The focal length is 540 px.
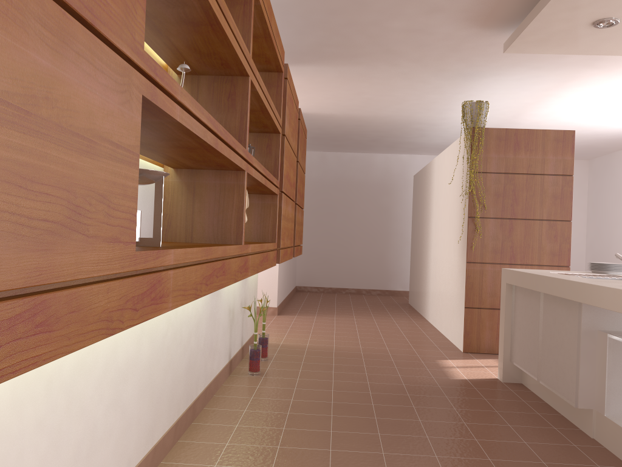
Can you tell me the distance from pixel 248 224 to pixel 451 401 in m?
1.64

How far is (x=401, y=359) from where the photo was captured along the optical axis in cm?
439

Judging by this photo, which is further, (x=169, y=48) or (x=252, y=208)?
(x=252, y=208)

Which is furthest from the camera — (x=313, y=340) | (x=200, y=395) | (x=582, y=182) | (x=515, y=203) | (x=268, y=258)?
(x=582, y=182)

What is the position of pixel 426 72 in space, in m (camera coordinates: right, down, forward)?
(1.04, -1.46, 4.88)

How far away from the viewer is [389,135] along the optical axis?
788 centimetres

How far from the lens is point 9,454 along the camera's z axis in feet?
3.92

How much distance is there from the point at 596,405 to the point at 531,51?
2.45 meters

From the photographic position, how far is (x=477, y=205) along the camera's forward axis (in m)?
4.71

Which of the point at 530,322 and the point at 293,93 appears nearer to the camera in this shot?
the point at 530,322

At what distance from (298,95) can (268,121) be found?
3296 millimetres

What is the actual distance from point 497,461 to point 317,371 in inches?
66.6

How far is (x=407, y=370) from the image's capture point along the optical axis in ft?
13.2

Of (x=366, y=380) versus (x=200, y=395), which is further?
(x=366, y=380)

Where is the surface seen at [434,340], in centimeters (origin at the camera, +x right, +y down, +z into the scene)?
(122, 105, 533)

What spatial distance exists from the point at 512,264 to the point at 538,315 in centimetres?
155

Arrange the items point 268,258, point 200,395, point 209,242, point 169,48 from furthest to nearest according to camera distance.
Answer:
1. point 200,395
2. point 268,258
3. point 209,242
4. point 169,48

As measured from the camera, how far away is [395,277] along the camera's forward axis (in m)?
9.49

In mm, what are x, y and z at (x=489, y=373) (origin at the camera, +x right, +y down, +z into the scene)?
(1335, 1048, 4032)

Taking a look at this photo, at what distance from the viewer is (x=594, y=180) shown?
9.11 m

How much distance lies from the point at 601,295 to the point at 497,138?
8.60ft

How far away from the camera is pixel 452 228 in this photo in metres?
5.44

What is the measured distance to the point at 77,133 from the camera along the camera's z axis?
2.27ft
